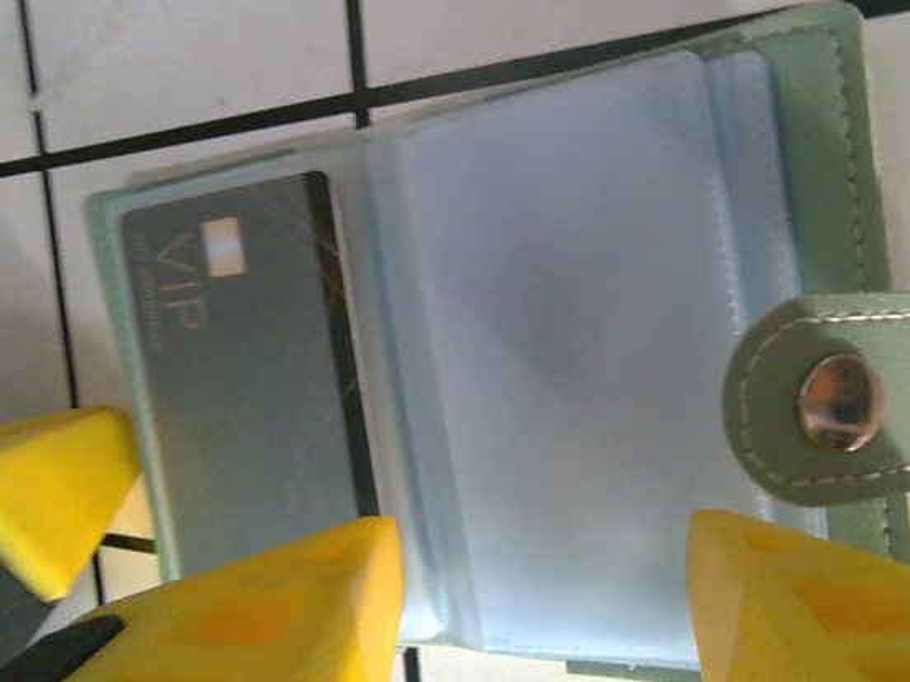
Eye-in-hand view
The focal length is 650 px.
How far from the tips of my gripper is the grey VIP card at 233,371? Roughly is fine. 7cm
